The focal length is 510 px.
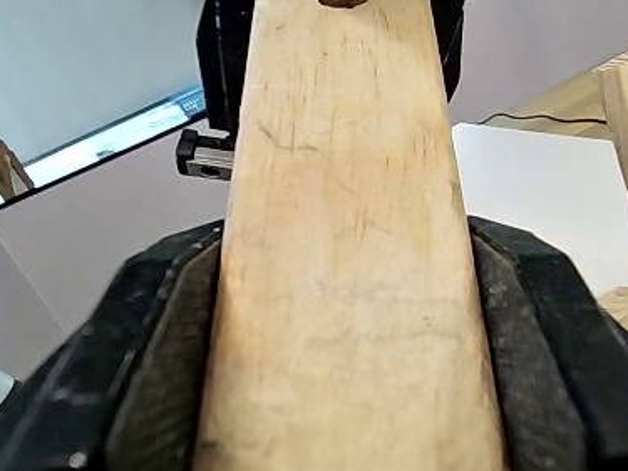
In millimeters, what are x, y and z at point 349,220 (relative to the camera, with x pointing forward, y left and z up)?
(85, -6, 3)

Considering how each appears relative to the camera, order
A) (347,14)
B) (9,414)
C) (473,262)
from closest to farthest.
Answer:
(9,414) < (473,262) < (347,14)

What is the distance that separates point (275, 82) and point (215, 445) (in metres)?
0.066

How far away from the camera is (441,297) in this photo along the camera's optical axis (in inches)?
2.99

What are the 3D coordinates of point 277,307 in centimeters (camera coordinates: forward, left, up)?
(7.7, 0.5, -1.1)

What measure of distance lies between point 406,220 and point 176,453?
0.048 m

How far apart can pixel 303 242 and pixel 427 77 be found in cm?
4.4

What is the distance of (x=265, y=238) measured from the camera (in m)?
0.083

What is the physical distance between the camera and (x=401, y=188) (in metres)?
0.087

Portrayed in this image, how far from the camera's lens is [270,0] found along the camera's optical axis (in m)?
0.112

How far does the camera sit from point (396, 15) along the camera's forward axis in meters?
0.108

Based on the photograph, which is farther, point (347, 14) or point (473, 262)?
point (347, 14)

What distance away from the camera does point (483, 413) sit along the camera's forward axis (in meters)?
0.068

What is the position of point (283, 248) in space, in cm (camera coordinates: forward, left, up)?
(8.2, 0.5, -0.2)

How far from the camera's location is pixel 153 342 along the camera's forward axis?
0.205 feet

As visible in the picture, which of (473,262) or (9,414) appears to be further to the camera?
(473,262)

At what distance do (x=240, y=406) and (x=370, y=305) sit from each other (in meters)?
0.023

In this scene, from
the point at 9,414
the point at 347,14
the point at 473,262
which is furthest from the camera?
the point at 347,14

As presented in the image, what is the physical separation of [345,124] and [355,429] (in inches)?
2.10

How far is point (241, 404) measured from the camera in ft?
0.233

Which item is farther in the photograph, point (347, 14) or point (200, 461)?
point (347, 14)

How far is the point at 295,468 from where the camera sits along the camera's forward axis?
67 millimetres

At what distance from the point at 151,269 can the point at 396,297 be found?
36mm
